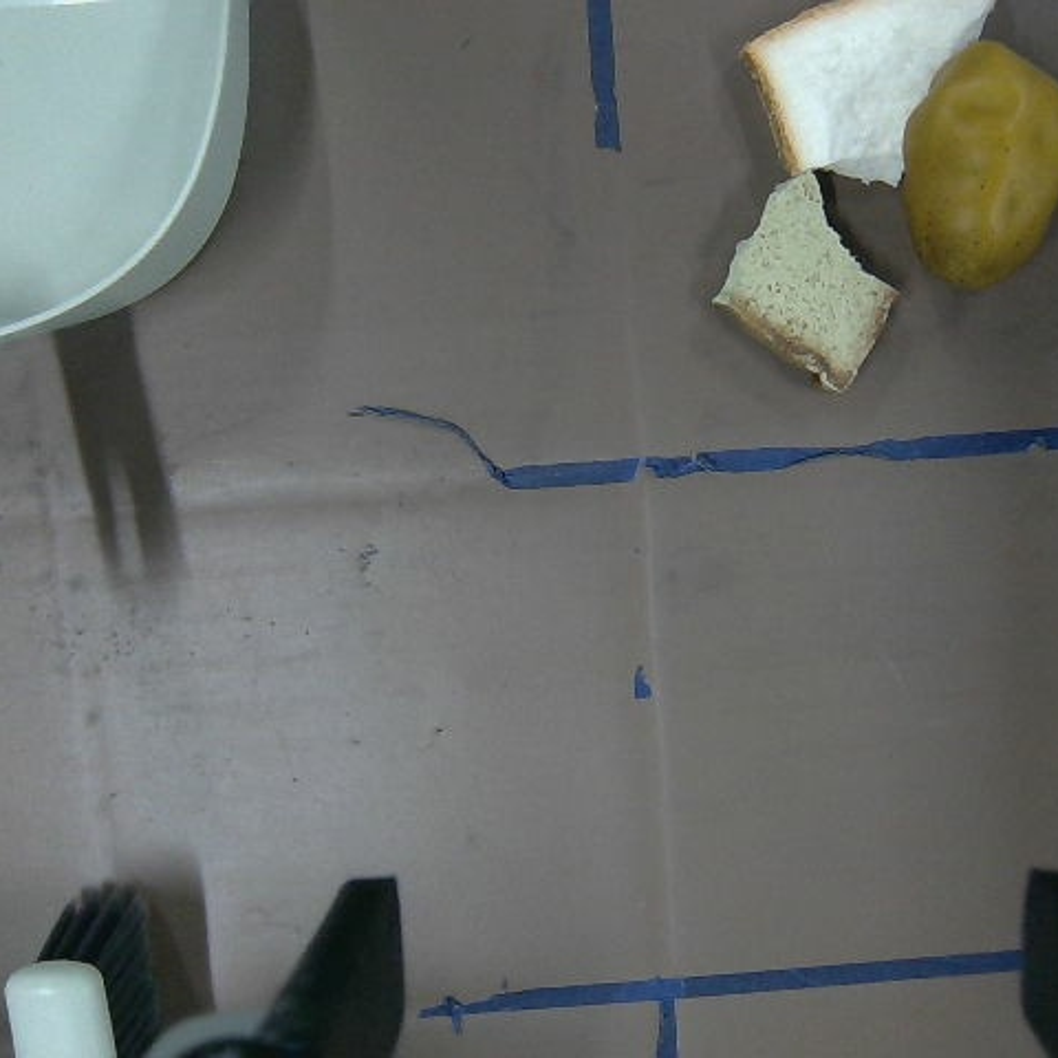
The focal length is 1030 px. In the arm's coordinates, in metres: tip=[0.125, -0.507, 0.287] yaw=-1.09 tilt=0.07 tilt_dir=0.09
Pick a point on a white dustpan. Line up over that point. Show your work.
White dustpan: pixel (82, 122)
Spot straight below the gripper: (644, 631)
Offset right in the picture ≈ -0.228 m
Offset up in the picture ≈ 0.222 m
Picture right, in the arm's axes = (cos(yaw), sin(yaw)) = (cos(-1.09), sin(-1.09)) = (0.462, -0.887)
Picture up, in the arm's axes = (-sin(yaw), cos(yaw)) = (0.887, 0.462)
Move = offset right × picture right + offset up × picture up = -0.228 × (0.462, -0.887) + 0.222 × (0.887, 0.462) = (0.092, 0.305) m
Target = tip + move = (0.125, -0.507) + (0.092, 0.305) = (0.217, -0.202) m
Distance to move = √(0.092² + 0.305²) = 0.319 m
Already lined up (within 0.02 m)? 0.319 ≥ 0.02, so no
